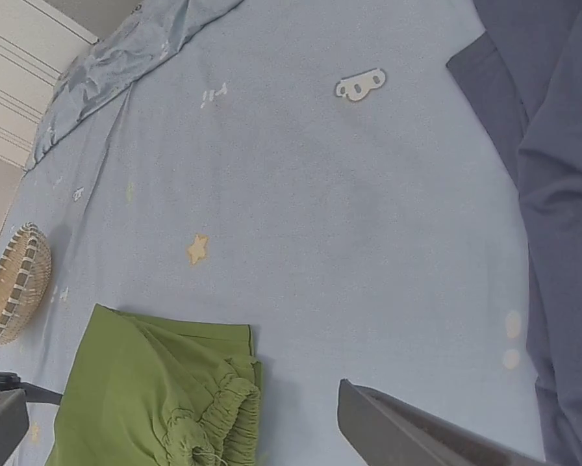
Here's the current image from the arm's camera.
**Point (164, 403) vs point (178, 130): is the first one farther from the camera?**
Nope

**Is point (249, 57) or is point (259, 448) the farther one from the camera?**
Point (249, 57) is further.

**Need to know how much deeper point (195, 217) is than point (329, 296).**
Roughly 11.8 centimetres farther from the camera.

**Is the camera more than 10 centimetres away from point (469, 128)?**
Yep

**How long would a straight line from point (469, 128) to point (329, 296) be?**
Around 16.4 centimetres.

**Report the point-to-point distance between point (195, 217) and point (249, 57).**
approx 24.6 centimetres

